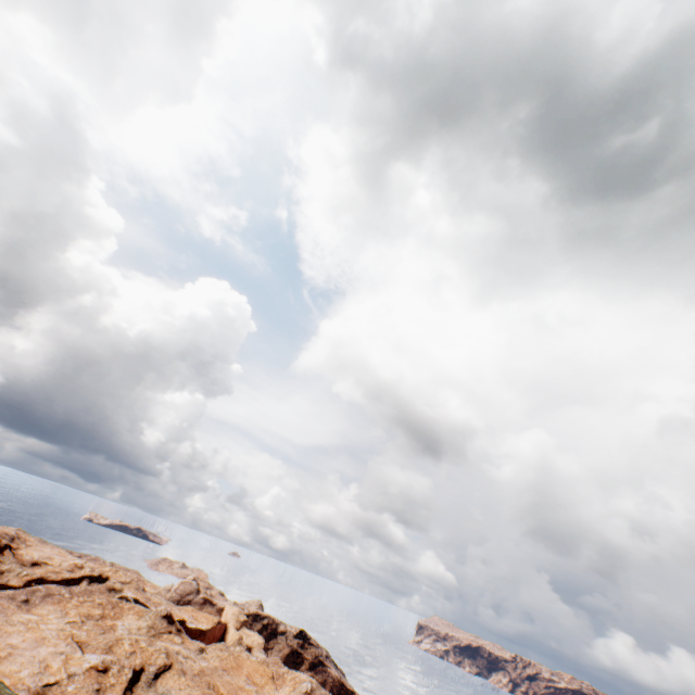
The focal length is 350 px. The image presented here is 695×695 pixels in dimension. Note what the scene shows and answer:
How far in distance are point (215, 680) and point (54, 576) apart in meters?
37.8

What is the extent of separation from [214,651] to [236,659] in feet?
35.7

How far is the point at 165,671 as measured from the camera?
123ft

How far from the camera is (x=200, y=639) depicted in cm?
6562

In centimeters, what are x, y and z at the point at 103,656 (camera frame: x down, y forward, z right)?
(3067, 3450, -2420)

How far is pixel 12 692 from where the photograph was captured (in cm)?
2734

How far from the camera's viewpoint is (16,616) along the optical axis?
3734cm

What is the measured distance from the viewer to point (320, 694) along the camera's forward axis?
57.9 m

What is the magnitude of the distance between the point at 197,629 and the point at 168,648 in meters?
29.5

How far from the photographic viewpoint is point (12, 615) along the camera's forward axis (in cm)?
3725

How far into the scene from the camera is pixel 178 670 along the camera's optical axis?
38.3 metres

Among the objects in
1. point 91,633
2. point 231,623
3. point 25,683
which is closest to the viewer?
point 25,683

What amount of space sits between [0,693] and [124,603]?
110 feet

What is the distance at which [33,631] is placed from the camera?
3584 cm

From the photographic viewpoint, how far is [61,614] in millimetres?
44562

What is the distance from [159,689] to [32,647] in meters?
12.8

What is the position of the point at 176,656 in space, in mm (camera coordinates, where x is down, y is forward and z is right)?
(36313, 40844, -20103)

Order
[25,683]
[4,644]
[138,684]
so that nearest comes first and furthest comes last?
1. [25,683]
2. [4,644]
3. [138,684]

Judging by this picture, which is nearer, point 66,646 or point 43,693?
point 43,693

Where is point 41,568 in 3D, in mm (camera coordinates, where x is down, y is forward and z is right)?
(39229, 61688, -54266)

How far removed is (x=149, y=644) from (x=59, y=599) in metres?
17.1

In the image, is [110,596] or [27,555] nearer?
[110,596]

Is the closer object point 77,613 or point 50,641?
point 50,641
